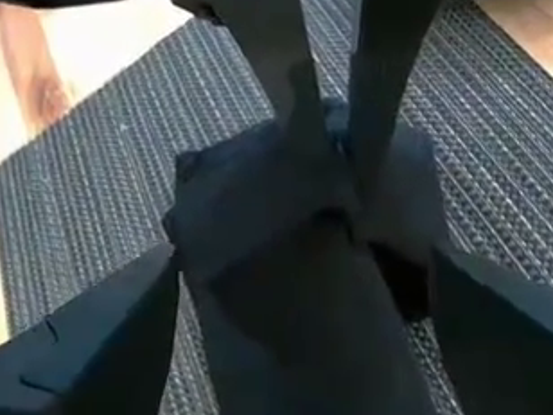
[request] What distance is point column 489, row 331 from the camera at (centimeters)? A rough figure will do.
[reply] 9 cm.
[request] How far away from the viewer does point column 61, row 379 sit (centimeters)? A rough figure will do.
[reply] 6 cm.
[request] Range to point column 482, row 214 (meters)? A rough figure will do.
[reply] 0.28 m.
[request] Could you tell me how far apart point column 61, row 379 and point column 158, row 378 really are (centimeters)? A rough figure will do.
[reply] 3 cm.
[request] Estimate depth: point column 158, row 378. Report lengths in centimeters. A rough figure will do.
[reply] 9 cm.
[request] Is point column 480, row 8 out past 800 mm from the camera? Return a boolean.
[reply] False
